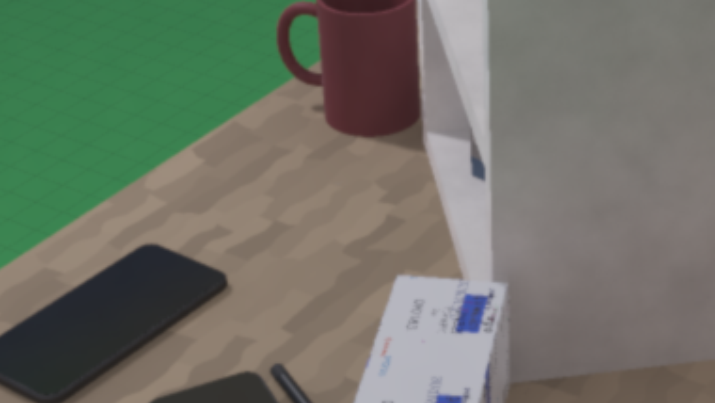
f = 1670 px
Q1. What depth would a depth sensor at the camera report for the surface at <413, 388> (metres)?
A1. about 0.837 m

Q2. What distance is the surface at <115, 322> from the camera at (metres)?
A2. about 1.013 m

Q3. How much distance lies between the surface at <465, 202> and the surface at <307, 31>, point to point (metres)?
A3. about 1.767 m

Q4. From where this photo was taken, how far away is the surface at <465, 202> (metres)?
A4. about 1.091 m

